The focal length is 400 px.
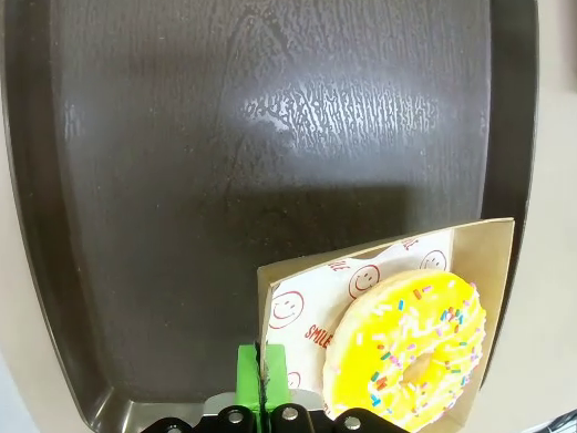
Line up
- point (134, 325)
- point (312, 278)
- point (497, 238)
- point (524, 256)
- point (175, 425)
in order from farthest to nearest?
1. point (524, 256)
2. point (134, 325)
3. point (497, 238)
4. point (312, 278)
5. point (175, 425)

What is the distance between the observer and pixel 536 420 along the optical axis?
0.342 metres

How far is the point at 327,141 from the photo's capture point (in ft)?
0.719

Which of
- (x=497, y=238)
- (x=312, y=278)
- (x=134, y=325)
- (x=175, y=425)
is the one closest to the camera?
(x=175, y=425)

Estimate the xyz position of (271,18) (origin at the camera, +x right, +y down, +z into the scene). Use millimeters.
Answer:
(-8, -105, 196)

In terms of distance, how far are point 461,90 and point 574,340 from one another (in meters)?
0.278

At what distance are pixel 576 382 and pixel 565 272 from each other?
167 mm

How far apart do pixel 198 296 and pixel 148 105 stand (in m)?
0.116

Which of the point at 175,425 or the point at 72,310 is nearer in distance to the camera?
the point at 175,425

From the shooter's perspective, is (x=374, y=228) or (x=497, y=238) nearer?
(x=497, y=238)

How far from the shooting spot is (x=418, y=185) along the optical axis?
234 mm

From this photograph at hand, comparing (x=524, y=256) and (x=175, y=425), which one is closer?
(x=175, y=425)

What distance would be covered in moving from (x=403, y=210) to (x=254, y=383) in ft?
0.510

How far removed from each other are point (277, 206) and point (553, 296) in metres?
0.251

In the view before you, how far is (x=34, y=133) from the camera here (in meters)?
0.186

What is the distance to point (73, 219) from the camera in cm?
21.1

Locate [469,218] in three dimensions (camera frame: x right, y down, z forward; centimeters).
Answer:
(11.9, 0.0, 24.7)

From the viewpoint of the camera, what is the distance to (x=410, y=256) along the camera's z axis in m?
0.172

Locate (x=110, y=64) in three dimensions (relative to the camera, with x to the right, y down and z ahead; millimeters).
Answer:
(-94, -82, 190)

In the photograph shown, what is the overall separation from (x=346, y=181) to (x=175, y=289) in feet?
0.394

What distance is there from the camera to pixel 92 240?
0.217m

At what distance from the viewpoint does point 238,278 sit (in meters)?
0.236

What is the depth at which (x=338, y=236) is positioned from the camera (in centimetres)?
23.7
